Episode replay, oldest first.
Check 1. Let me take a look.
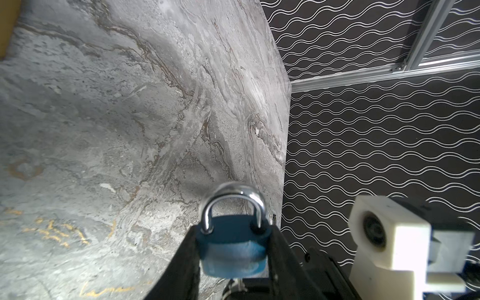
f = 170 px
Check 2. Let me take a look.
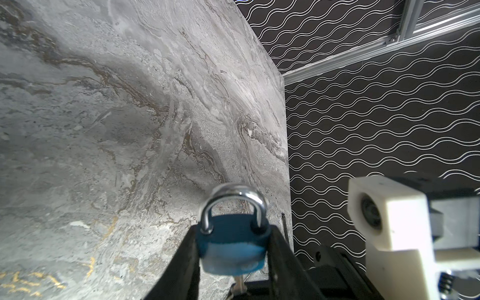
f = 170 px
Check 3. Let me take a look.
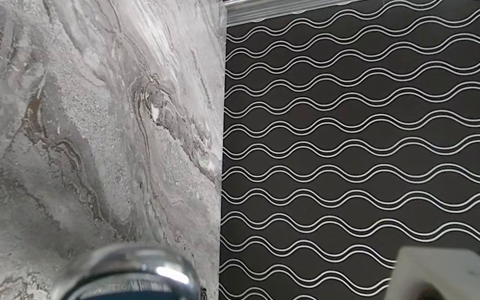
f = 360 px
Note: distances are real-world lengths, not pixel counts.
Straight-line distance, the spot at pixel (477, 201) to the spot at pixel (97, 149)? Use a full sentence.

distance from the spot at pixel (477, 201) to the spot at pixel (97, 149) is roughly 569 millimetres

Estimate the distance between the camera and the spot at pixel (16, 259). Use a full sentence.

The spot at pixel (16, 259) is at a depth of 199 millimetres.

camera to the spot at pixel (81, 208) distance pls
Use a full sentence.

From the viewpoint of this photo, the spot at pixel (81, 208) is 265 millimetres away.

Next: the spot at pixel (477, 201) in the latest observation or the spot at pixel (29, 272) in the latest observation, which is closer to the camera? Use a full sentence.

Comparing the spot at pixel (477, 201) in the latest observation and the spot at pixel (29, 272) in the latest observation, the smaller distance from the camera belongs to the spot at pixel (29, 272) in the latest observation.

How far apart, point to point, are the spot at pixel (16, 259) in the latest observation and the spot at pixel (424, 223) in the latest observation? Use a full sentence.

In the real scene, the spot at pixel (16, 259) in the latest observation and the spot at pixel (424, 223) in the latest observation are separated by 598 millimetres, point to point.

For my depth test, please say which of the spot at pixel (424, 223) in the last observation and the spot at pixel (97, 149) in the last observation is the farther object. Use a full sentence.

Of the spot at pixel (424, 223) in the last observation and the spot at pixel (97, 149) in the last observation, the one farther from the camera is the spot at pixel (424, 223) in the last observation.

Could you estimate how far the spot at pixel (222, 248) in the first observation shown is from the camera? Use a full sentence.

The range from the camera to the spot at pixel (222, 248) in the first observation shown is 77 millimetres.

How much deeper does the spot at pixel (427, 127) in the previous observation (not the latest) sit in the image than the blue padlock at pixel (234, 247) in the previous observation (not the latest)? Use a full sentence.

Behind the blue padlock at pixel (234, 247) in the previous observation (not the latest), at a greater camera distance, sits the spot at pixel (427, 127) in the previous observation (not the latest), by 400 millimetres.

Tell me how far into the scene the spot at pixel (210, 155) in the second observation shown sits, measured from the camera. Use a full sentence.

The spot at pixel (210, 155) in the second observation shown lies at roughly 288 millimetres from the camera.

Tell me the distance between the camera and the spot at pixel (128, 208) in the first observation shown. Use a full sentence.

The spot at pixel (128, 208) in the first observation shown sits 164 millimetres from the camera.

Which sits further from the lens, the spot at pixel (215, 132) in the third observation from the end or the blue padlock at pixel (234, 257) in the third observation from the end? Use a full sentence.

Between the blue padlock at pixel (234, 257) in the third observation from the end and the spot at pixel (215, 132) in the third observation from the end, the greater distance from the camera belongs to the spot at pixel (215, 132) in the third observation from the end.

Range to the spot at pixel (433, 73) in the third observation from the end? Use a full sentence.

Looking through the camera, the spot at pixel (433, 73) in the third observation from the end is about 555 millimetres away.

